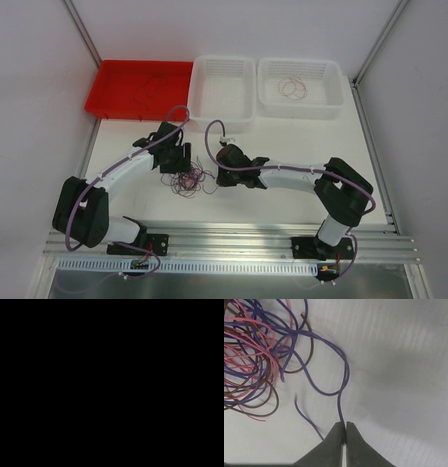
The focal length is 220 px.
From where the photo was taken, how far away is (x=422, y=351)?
5.94 inches

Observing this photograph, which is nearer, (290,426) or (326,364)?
(326,364)

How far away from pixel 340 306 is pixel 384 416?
0.089m

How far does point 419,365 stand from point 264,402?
0.144 meters

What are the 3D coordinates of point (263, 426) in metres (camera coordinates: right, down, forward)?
(-0.073, 0.043, 0.224)

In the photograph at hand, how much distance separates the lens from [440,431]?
0.156m

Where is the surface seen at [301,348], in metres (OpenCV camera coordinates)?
(-0.028, -0.028, 0.188)

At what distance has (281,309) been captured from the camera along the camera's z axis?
18.8 centimetres

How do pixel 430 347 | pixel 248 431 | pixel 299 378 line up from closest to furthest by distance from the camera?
1. pixel 430 347
2. pixel 299 378
3. pixel 248 431

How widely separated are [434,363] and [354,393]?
0.063 meters

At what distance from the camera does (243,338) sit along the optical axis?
17.3cm

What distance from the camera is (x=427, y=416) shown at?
0.158 meters

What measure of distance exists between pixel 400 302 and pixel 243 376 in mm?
137

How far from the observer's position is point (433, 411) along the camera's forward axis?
15.5 cm

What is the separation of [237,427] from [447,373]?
8.28 inches

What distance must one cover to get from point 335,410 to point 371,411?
0.031 meters

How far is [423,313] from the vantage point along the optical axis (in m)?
0.146

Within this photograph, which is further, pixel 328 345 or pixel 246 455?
pixel 246 455

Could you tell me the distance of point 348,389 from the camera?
0.585 ft

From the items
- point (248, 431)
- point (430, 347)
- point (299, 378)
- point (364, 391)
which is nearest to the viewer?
point (430, 347)

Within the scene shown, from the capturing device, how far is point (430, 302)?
0.143m

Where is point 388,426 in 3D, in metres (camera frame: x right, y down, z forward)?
(0.041, 0.034, 0.171)

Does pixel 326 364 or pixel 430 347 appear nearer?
pixel 430 347
